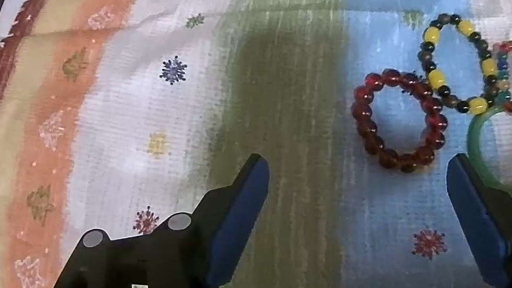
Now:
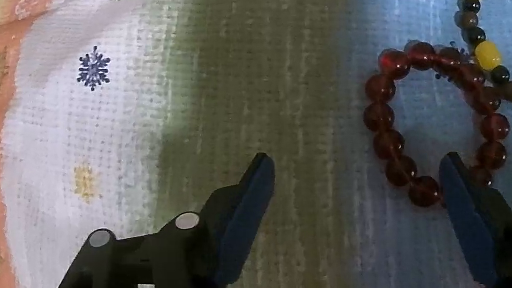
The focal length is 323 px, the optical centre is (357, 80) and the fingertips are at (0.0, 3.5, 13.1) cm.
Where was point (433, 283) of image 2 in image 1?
[394, 222]
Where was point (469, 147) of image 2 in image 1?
[422, 135]
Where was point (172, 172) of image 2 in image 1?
[227, 139]
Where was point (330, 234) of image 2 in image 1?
[327, 181]
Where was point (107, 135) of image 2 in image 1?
[181, 113]
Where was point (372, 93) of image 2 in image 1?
[358, 98]
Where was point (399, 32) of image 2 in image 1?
[379, 62]
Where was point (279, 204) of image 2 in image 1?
[296, 161]
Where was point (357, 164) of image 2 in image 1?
[347, 140]
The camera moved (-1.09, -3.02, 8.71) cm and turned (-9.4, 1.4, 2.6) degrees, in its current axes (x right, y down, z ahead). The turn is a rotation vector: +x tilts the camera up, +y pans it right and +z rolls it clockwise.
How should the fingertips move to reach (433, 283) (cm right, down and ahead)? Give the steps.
In image 1: (394, 222)
Lens distortion: too large to triangulate
Estimated depth: about 11.5 cm
Right of the camera: about 3.2 cm
Down from the camera: about 8.7 cm
From the fingertips = (right, down, depth) - fingertips = (3.2, 8.7, 11.5) - (0.0, 3.5, 13.1) = (3.2, 5.2, -1.6) cm
Between the fingers? no
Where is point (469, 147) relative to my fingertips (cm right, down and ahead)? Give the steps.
In image 1: (422, 135)
Lens distortion: small
With the camera's turn undone = (422, 135) rotated by (9.4, -1.4, -2.6) degrees = (414, 79)
Shift in y = 79 - 147 = -68 px
Pixels from centre = 79 - 80 = -1 px
Depth = (focal length * move down - pixels from centre * move ahead) / shift = (323 * (-3.02) - (-1) * 8.71) / (-68) = (-975.46 - (-8.71)) / (-68) = -966.75 / (-68) = 14.2 cm
Right of the camera: about 5.2 cm
Down from the camera: about 3.1 cm
From the fingertips = (right, down, depth) - fingertips = (5.2, 3.1, 14.2) - (0.0, 3.5, 13.1) = (5.2, -0.4, 1.1) cm
Between the fingers? no
